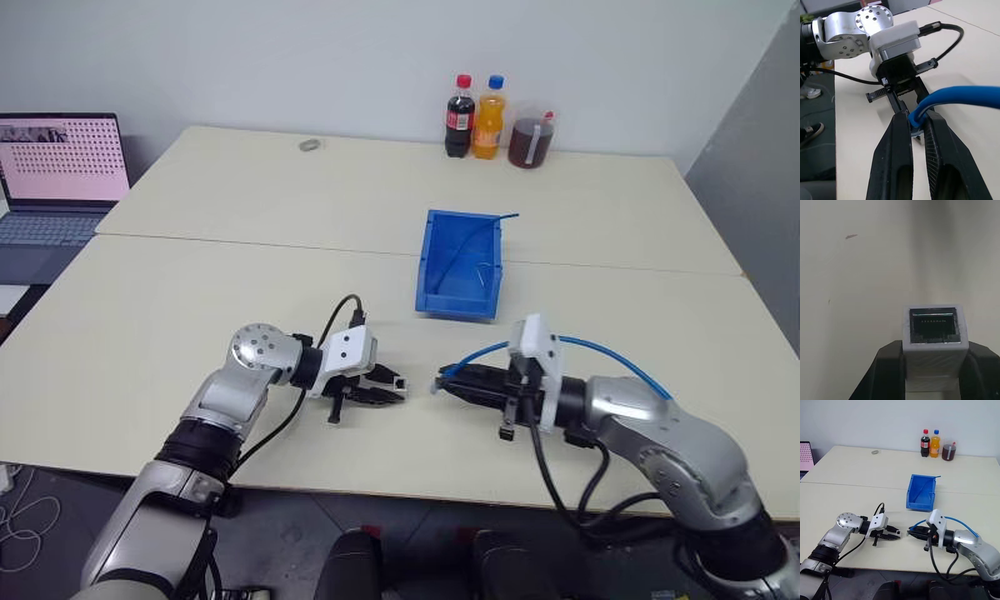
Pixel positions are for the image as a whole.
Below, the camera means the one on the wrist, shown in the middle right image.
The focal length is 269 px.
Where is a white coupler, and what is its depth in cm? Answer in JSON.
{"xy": [934, 330], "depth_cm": 8.4}
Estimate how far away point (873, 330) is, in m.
0.120
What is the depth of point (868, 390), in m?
0.068
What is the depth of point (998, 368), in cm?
7.4
